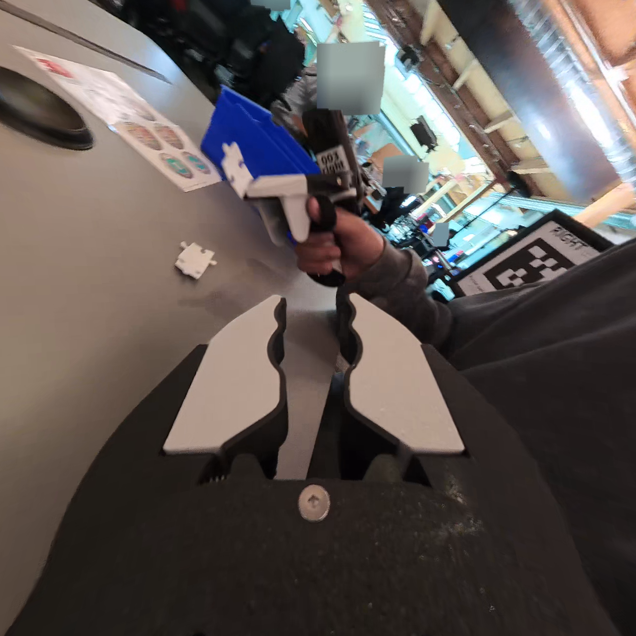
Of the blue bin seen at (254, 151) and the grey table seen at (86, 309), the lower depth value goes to the grey table.
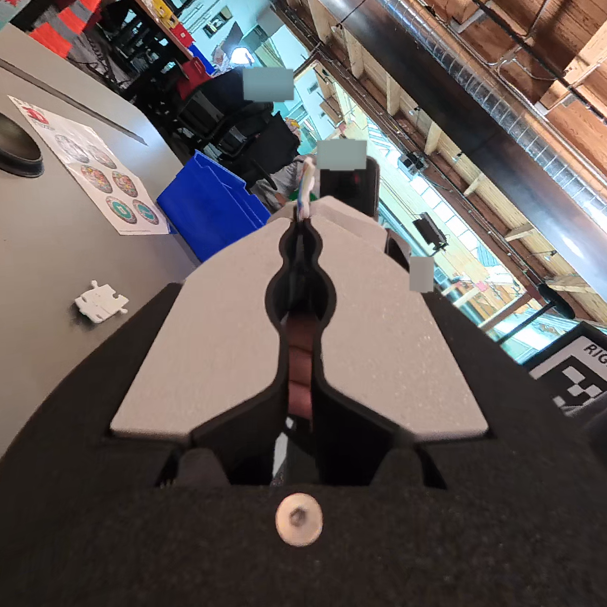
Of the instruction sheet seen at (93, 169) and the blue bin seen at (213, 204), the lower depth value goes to the instruction sheet.
